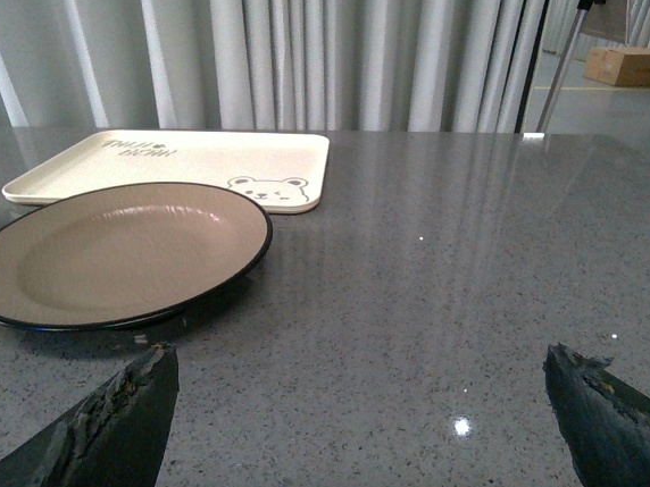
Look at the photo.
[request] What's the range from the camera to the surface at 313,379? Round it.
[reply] about 29cm
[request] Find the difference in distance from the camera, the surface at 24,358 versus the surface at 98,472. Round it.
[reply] about 24cm
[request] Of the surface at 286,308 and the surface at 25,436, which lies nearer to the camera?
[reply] the surface at 25,436
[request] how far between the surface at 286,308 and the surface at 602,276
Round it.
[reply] about 28cm
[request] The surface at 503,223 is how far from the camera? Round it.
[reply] about 50cm
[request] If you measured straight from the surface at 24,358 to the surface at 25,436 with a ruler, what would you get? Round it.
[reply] about 7cm
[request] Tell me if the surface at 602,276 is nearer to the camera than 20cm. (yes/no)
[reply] no
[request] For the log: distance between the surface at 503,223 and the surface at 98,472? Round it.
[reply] about 49cm
